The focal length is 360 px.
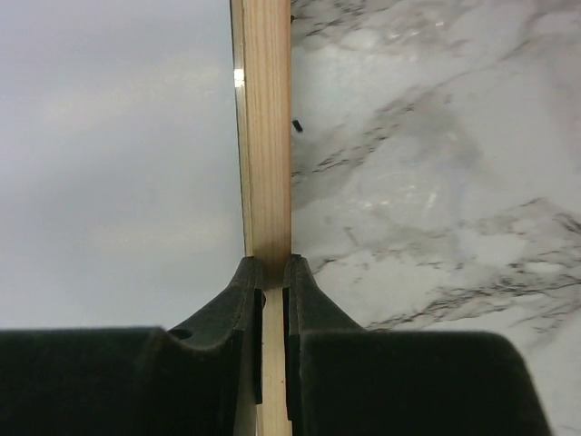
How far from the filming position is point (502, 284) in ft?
0.581

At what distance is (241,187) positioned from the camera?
0.149 meters

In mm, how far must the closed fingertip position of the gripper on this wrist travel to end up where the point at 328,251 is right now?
29

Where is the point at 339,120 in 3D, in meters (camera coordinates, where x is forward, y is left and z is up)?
(0.143, -0.019, 0.040)

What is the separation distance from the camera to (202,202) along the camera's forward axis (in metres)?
0.155

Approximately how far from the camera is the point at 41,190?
5.91 inches

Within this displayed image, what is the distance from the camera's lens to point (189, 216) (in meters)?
0.157

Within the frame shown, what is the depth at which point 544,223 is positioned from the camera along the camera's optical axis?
0.164m

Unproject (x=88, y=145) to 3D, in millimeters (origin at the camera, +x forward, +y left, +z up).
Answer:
(144, 83, 30)

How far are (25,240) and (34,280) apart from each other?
0.021m

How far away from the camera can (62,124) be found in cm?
14.0

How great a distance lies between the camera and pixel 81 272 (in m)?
0.167

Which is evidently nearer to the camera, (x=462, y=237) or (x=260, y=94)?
(x=260, y=94)

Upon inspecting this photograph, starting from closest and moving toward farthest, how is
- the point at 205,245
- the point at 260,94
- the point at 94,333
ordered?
the point at 94,333 → the point at 260,94 → the point at 205,245

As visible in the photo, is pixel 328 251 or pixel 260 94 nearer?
pixel 260 94

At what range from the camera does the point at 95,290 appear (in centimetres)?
17.1

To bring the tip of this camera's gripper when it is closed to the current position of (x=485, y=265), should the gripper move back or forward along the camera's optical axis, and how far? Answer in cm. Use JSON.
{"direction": "forward", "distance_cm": 2.3}

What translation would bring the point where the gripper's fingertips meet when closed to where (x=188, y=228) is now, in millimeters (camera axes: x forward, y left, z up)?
(11, 41, 16)

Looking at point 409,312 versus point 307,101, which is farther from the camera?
point 409,312

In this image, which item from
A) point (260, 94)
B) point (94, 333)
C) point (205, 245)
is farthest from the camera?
point (205, 245)

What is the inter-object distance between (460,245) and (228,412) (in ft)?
0.450

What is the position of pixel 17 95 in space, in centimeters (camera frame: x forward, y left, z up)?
(13.5, 10.6, 4.8)

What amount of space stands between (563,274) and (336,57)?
15.4cm

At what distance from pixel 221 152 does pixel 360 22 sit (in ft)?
0.237

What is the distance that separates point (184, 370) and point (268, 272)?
93 mm

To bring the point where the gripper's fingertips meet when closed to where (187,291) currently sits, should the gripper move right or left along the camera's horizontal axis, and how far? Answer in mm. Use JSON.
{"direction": "left", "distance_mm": 45}

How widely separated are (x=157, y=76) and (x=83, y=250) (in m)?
0.086
